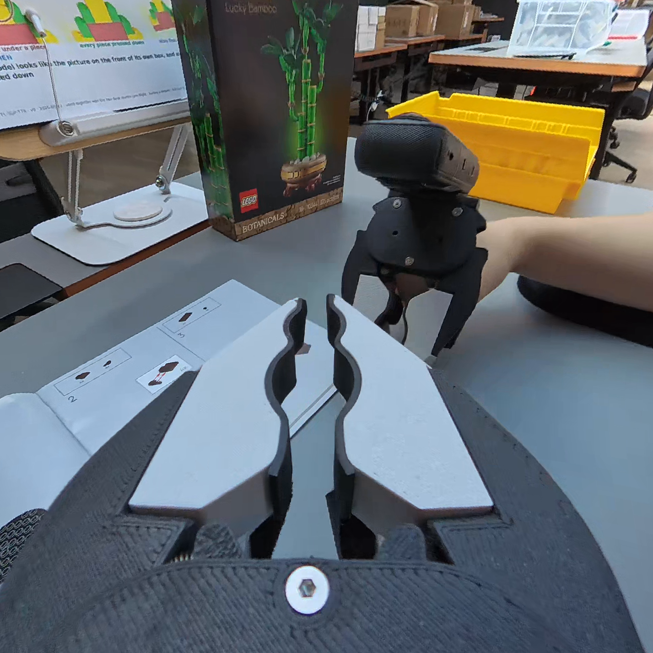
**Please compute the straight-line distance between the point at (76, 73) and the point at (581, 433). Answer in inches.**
Straight line: 20.0 in.

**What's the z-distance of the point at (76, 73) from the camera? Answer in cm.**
Estimated at 33.1 cm.

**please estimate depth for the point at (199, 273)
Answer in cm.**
40.3 cm.

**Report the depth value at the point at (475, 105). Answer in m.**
The camera is 0.682 m from the point at (475, 105).

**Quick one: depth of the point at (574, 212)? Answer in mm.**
Looks like 550 mm.

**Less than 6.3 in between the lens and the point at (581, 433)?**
no

